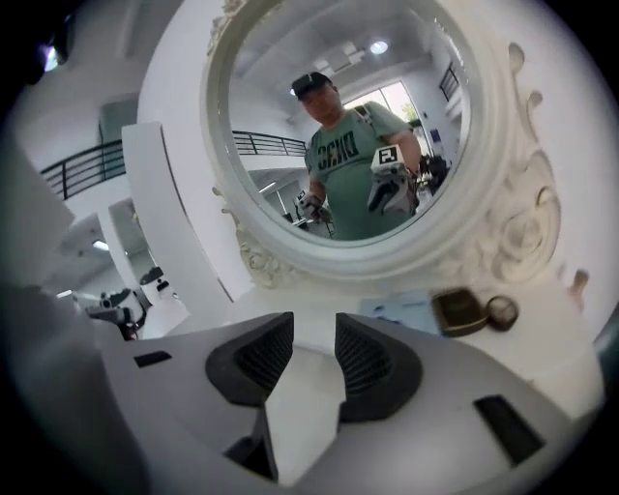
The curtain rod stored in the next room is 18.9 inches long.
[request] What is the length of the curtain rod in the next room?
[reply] 18.9 inches
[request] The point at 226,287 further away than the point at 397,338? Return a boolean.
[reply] True
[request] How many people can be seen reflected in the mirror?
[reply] One person
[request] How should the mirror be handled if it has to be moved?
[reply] Gently, holding the frame with both hands
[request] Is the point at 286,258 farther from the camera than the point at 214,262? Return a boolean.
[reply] False
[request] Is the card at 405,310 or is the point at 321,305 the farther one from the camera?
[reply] The point at 321,305
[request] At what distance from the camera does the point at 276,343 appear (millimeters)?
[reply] 85 millimeters
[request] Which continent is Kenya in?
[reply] Kenya is in Africa.
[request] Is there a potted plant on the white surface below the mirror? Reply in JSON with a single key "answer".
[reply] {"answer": "no"}
